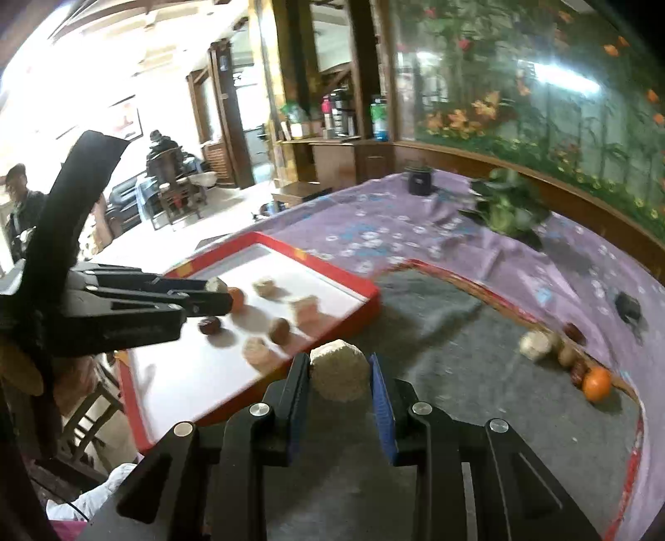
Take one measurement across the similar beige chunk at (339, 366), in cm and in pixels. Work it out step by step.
Real size ≈ 2.8 cm
Edges: (339, 339), (340, 402)
Apparent size = √((340 - 339)² + (402 - 339)²) = 63 px
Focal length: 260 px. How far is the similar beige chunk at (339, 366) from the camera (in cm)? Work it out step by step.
Distance = focal length × real size / apparent size = 260 × 2.8 / 63 = 11.6 cm
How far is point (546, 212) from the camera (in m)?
0.304
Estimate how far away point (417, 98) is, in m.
1.107
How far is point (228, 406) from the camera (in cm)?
16.4
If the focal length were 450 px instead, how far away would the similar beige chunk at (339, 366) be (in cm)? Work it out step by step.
Distance = focal length × real size / apparent size = 450 × 2.8 / 63 = 20.0 cm
